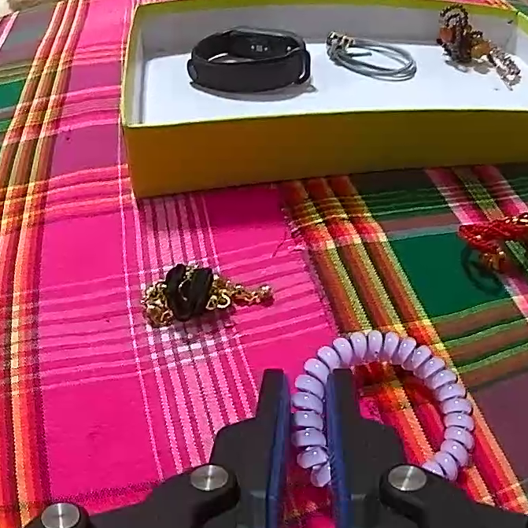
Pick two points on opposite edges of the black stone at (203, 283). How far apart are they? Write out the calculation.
Physical size ~ 1.6 cm
Endpoints: (199, 265), (210, 313)
Size in the image = sqrt((210 - 199)**2 + (313 - 265)**2) = 49 px
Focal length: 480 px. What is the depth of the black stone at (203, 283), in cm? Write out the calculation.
Depth = focal length * physical size / size in the image = 480 * 1.6 / 49 = 15.7 cm
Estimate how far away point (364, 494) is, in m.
0.074
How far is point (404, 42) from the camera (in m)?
0.310
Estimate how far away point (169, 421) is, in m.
0.128
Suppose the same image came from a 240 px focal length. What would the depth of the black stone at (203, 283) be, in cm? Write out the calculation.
Depth = focal length * physical size / size in the image = 240 * 1.6 / 49 = 7.8 cm
